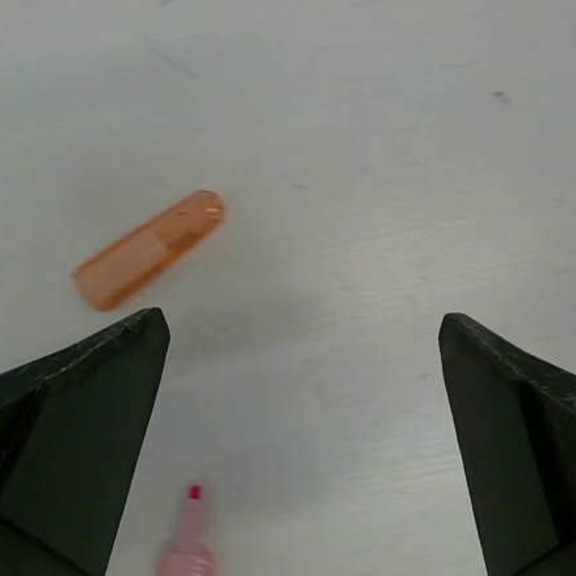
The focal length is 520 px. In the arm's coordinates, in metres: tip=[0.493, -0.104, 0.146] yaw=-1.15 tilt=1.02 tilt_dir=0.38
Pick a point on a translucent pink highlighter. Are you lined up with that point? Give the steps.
Translucent pink highlighter: at (190, 546)
Where the gripper would land if lowered straight down: (297, 330)
Error right in the picture ≈ -0.054 m
Error up in the picture ≈ -0.107 m
Picture right, in the arm's axes = (cos(yaw), sin(yaw)) = (cos(-1.15), sin(-1.15)) = (0.408, -0.913)
Picture up, in the arm's axes = (-sin(yaw), cos(yaw)) = (0.913, 0.408)
Move = error right × picture right + error up × picture up = -0.054 × (0.408, -0.913) + (-0.107) × (0.913, 0.408) = (-0.120, 0.006) m
New position = tip + move = (0.493, -0.104) + (-0.120, 0.006) = (0.373, -0.098) m
Distance to move = √((-0.120)² + 0.006²) = 0.120 m
Lined up (within 0.02 m)? 0.120 ≥ 0.02, so no
